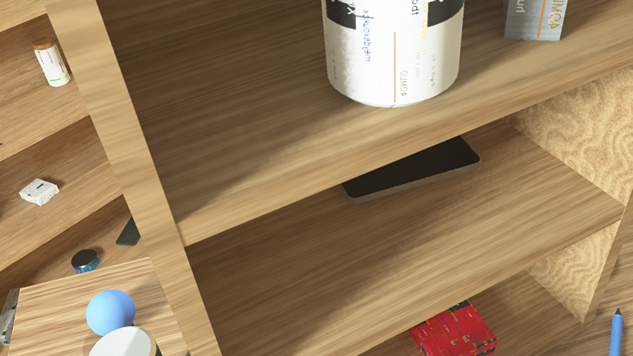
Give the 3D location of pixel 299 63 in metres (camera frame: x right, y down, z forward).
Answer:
(-0.012, -0.082, 0.403)

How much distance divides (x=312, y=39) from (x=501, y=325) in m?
0.409

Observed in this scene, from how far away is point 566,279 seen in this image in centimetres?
63.6

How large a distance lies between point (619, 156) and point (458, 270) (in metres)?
0.181

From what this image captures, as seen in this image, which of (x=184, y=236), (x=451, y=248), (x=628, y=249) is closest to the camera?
(x=184, y=236)

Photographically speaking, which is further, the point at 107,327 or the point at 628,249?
the point at 628,249

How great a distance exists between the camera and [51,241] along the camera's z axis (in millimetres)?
1923

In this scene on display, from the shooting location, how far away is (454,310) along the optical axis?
2.081 ft

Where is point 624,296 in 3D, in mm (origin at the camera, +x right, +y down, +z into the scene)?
(370, 142, 681)

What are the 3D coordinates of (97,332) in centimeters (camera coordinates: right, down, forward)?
(-26.0, 18.4, 67.5)

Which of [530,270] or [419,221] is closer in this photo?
[419,221]

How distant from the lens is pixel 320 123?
1.133ft

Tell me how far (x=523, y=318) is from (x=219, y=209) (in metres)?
0.478

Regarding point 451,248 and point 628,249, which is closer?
point 451,248

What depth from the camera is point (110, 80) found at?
231mm

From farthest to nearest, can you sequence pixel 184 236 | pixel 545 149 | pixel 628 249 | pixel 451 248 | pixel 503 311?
pixel 628 249, pixel 503 311, pixel 545 149, pixel 451 248, pixel 184 236

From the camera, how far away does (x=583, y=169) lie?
551 mm

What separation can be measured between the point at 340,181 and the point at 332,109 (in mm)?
54

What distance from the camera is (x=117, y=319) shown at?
2.203 ft

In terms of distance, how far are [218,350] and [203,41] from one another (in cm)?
23.3

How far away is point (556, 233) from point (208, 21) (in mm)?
351

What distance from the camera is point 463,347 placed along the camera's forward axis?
1.965 feet

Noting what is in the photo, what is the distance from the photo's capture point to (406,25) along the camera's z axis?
1.015 ft
